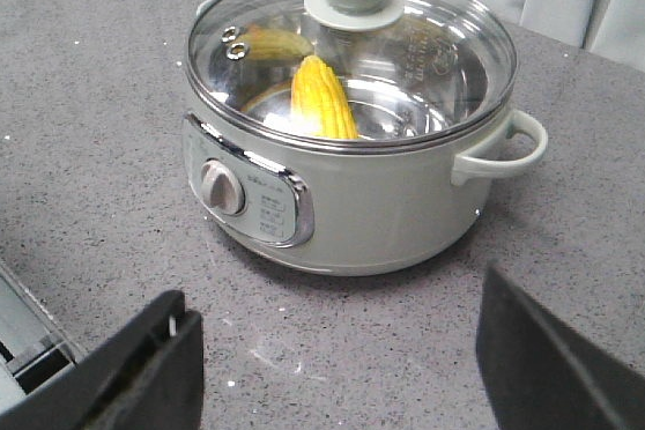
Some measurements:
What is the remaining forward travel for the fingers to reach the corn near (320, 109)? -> 0.330 m.
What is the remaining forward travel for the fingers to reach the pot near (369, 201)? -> 0.229 m.
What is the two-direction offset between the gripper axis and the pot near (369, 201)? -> Right by 0.023 m, down by 0.072 m.
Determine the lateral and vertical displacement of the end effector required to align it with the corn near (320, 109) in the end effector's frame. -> Left by 0.009 m, down by 0.038 m.
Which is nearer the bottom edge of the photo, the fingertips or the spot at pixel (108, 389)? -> The spot at pixel (108, 389).
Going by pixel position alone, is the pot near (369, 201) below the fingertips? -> No.
